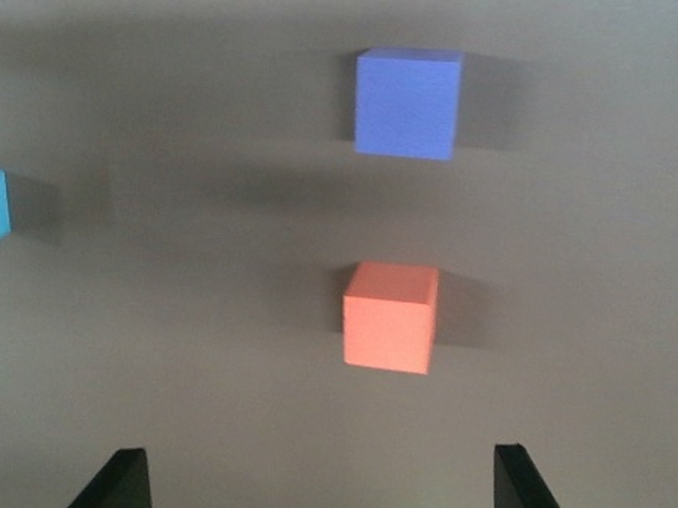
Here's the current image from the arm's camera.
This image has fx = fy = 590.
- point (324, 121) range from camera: 42.8 cm
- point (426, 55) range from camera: 35.6 cm
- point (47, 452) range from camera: 68.4 cm
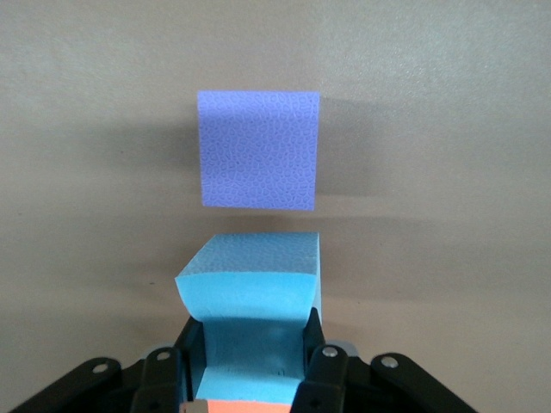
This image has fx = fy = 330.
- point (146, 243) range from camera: 25.3 cm
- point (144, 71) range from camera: 21.5 cm
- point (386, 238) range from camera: 23.3 cm
